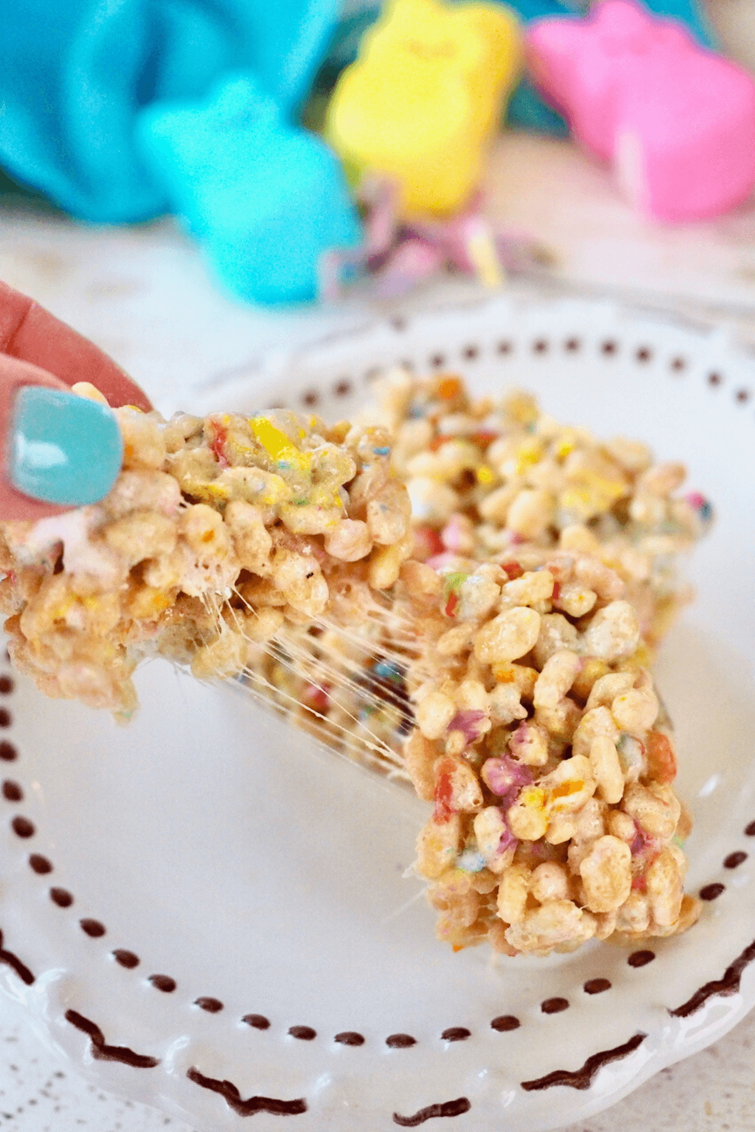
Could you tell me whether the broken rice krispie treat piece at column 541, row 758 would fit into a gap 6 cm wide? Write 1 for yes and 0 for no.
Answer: 1
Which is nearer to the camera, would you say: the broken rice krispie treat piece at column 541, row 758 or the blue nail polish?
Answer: blue nail polish
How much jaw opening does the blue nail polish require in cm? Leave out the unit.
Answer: 1.4
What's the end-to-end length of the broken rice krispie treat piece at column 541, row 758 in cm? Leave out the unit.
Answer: 5.3
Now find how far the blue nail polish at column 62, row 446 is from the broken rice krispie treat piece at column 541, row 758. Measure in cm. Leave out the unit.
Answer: 7.8
